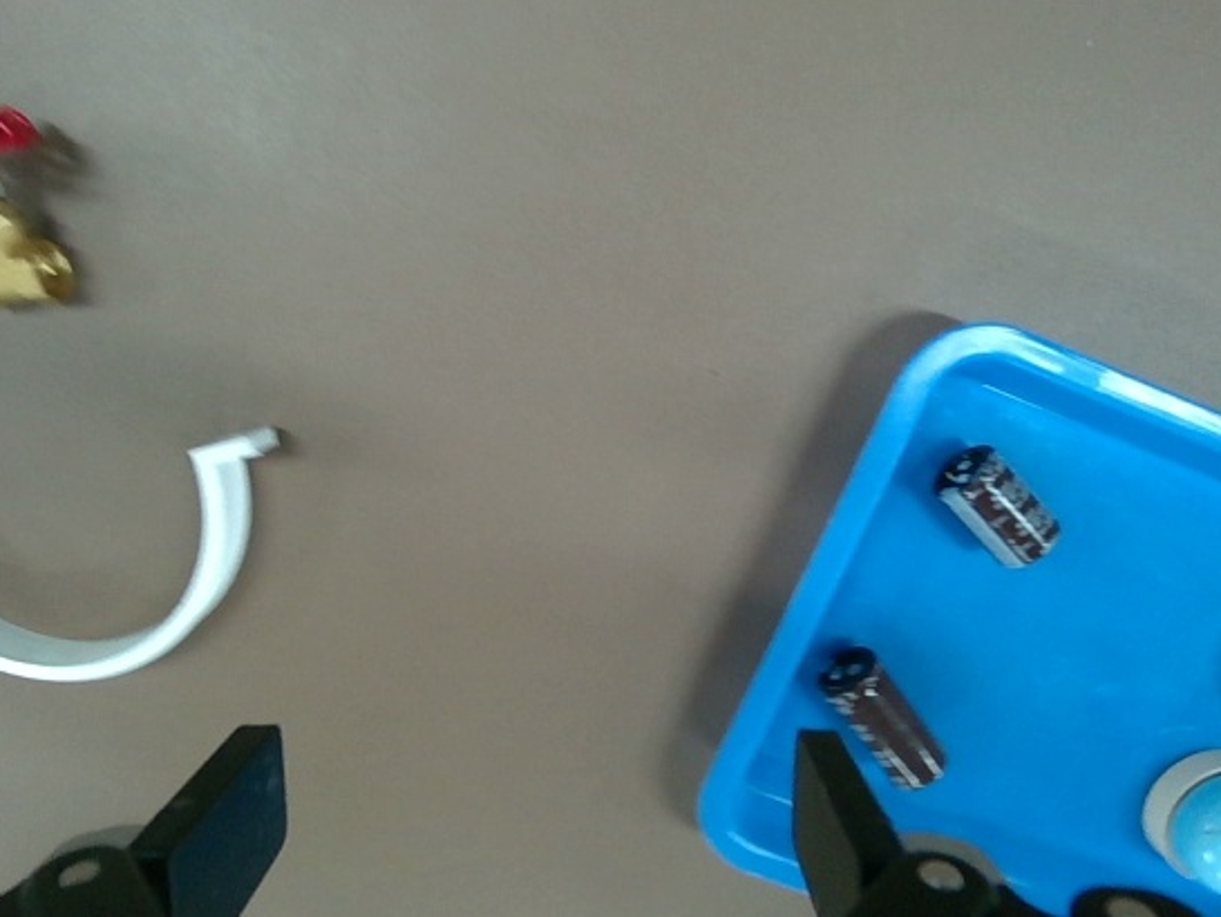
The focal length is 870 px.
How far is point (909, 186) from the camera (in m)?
0.353
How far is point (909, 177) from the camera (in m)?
0.352
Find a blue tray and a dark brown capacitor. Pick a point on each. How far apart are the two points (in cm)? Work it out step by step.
Blue tray: at (1070, 674), depth ≈ 40.0 cm
Dark brown capacitor: at (857, 685), depth ≈ 37.2 cm
Gap across the image ≈ 10.8 cm
Depth gap = 40.0 - 37.2 = 2.8 cm
Straight-line distance = √(gap across the image² + depth gap²) = √(10.8² + 2.8²) = 11.2 cm
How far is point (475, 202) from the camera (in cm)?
35.5
